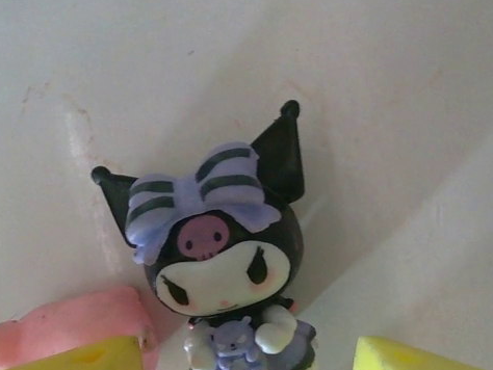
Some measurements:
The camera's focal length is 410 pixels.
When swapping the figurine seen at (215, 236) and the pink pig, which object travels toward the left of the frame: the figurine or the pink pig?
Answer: the figurine
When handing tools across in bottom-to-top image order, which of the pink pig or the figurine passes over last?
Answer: the figurine
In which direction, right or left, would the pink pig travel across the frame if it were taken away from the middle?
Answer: left
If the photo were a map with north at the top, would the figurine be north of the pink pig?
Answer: yes
